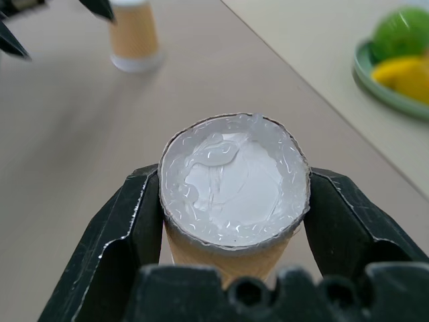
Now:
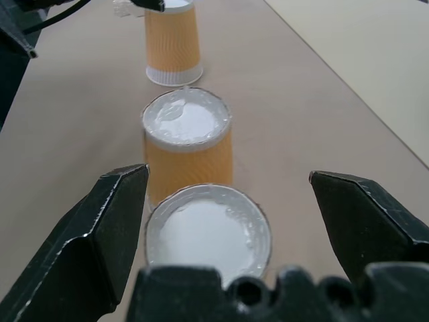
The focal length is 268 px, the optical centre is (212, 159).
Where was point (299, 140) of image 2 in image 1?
[241, 106]
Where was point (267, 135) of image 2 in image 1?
[216, 104]
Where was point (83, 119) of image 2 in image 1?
[63, 102]
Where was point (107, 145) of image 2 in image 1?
[87, 121]
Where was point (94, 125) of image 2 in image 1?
[73, 107]
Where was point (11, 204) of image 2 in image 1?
[14, 170]
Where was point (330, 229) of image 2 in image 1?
on the gripper
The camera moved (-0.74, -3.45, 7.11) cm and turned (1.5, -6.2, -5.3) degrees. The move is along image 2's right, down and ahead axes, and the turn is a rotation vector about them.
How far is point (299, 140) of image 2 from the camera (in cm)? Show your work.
In image 1: (241, 106)
Lens distortion: small
Corrected for the turn = (241, 106) rotated by (-1.5, 6.2, 5.3) degrees = (275, 117)
Shift in x = 275 - 299 = -24 px
Pixels from centre = 275 - 212 = 63 px
Depth = (focal length * move right - pixels from centre * move ahead) / shift = (268 * (-0.74) - 63 * 7.11) / (-24) = (-198.32 - 447.93) / (-24) = -646.25 / (-24) = 26.9 cm
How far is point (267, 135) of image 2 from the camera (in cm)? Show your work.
In image 1: (216, 104)
Lens distortion: small
Corrected for the turn = (216, 104) rotated by (-1.5, 6.2, 5.3) degrees = (250, 113)
Shift in y = 113 - 135 = -22 px
Pixels from centre = 113 - 159 = -46 px
Depth = (focal length * move down - pixels from centre * move ahead) / shift = (268 * (-3.45) - (-46) * 7.11) / (-22) = (-924.6 - (-327.06)) / (-22) = -597.54 / (-22) = 27.2 cm
